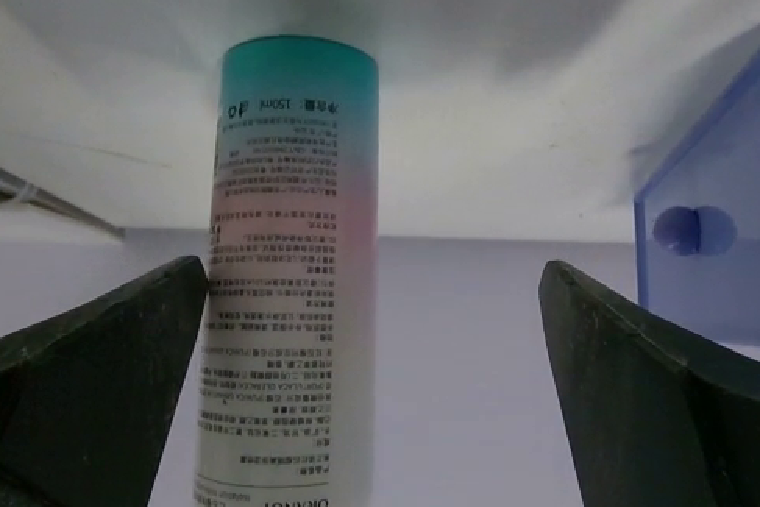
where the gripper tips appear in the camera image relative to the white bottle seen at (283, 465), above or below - above
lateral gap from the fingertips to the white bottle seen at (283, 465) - left 1.7 centimeters
